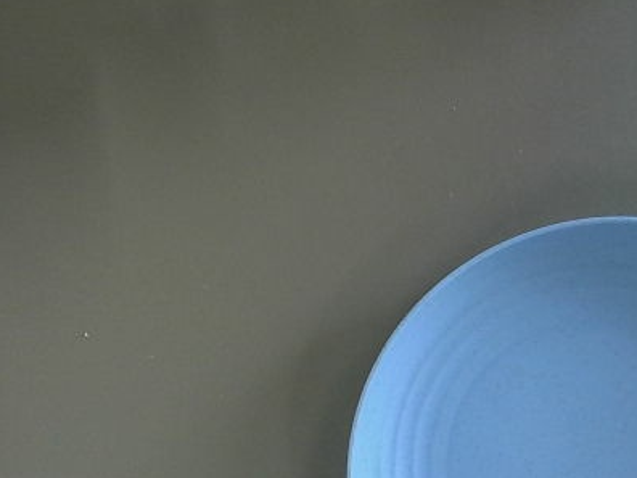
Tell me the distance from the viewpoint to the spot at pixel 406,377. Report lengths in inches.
Approximately 13.2in
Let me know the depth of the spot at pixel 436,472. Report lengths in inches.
Approximately 13.4in
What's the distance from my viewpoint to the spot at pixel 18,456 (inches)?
Approximately 14.1in
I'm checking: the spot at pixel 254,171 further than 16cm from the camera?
Yes
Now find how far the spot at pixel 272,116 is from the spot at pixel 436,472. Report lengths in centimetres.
Approximately 18.1cm
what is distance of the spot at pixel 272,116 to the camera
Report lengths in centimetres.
Approximately 35.5cm
